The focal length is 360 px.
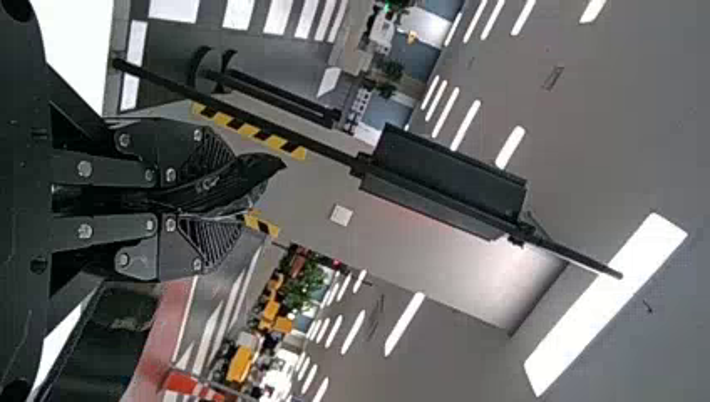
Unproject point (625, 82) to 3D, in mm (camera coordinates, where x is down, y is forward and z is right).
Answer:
(-857, 2630, 1978)

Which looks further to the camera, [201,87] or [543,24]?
[543,24]

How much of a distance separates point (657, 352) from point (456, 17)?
12.843 m

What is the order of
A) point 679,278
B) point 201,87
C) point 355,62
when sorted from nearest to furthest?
point 679,278
point 201,87
point 355,62

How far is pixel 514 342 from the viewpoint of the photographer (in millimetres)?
2608

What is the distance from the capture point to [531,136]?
3.737m

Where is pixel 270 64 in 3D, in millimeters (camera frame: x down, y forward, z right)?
(-1271, 3395, -799)

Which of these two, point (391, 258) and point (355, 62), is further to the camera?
point (355, 62)

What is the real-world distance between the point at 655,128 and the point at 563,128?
1065 mm

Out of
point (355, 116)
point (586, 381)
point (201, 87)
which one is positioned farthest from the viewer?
point (355, 116)

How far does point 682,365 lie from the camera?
1.480m

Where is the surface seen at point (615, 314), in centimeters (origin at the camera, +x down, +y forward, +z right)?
(60.0, 187.7, 135.9)

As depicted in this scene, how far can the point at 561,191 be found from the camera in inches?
111.81

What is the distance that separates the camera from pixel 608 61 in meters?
2.947

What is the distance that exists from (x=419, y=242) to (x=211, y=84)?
1.724 m

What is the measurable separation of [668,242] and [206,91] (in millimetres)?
2729

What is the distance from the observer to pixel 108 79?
1.494 m

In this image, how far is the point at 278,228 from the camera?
2.527 m

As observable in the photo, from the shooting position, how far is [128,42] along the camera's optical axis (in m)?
1.537

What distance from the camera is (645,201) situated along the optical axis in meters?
2.016

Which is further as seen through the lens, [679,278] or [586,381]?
[586,381]

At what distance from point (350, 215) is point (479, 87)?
5103 mm

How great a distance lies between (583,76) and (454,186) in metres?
2.520
